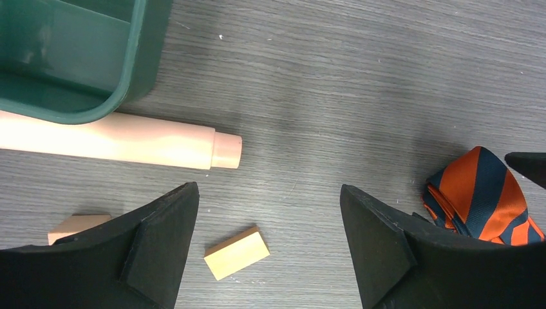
Input: Which way is the peach cylinder @ [123, 138] from the fingertips, left or right, and how far?
Output: left: 9.4 centimeters
Input: How far the fingers are from the wooden block @ [243, 249]?
Output: 10.3 centimeters
Input: Along the approach vector, what's the offset from the TCP to the peach cylinder @ [123, 138]?
Output: 4.4 centimeters
